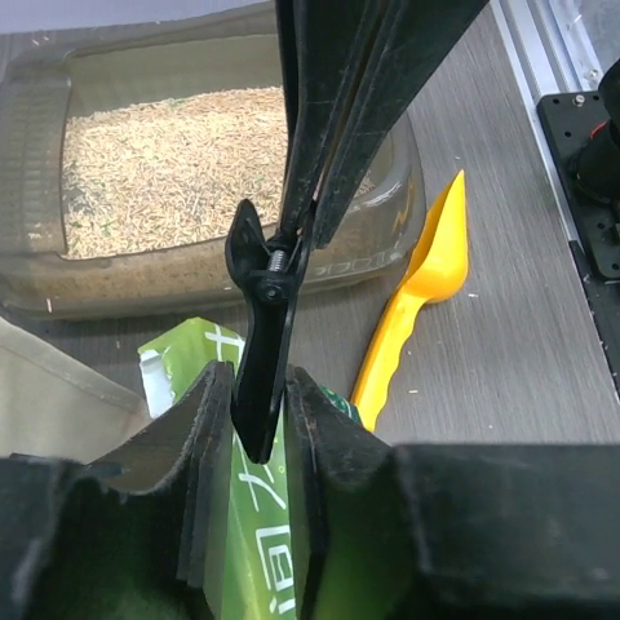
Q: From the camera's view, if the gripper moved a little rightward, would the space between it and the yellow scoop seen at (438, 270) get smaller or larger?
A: smaller
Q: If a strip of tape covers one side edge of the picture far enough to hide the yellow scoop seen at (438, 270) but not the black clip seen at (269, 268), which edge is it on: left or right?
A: right
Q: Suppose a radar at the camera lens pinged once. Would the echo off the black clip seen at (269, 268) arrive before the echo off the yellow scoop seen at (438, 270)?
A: yes
